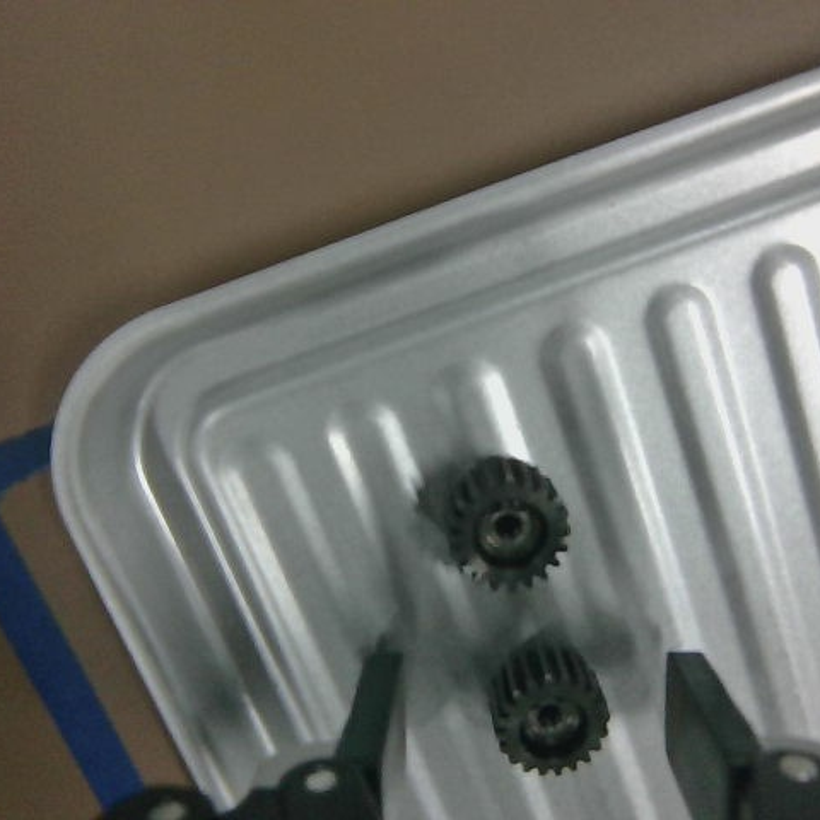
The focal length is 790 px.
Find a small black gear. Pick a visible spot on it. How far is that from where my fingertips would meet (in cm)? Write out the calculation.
Where the fingertips would meet: pixel (534, 698), depth: about 16.0 cm
Small black gear: pixel (508, 525), depth: about 14.0 cm
Ahead = object depth - fingertip depth = 14.0 - 16.0 = -2.0 cm
Right of the fingertips: about -0.6 cm
Down from the fingertips: about -3.8 cm
Total distance = sqrt(ahead^2 + right^2 + down^2) = sqrt((-2.0)^2 + (-0.6)^2 + (-3.8)^2) = 4.3 cm
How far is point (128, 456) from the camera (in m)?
0.14
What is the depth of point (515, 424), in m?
0.14
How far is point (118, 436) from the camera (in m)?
0.13
